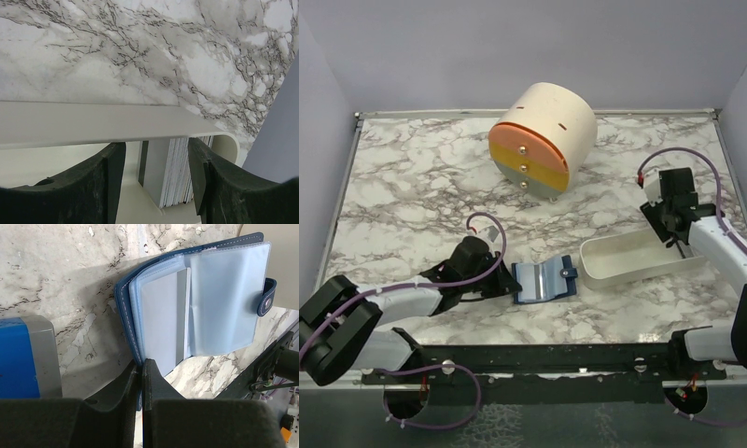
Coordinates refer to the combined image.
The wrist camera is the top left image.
Input: how much distance between gripper fingers and the credit cards located at (179, 164)
Use centimetres.
Output: 6.3 centimeters
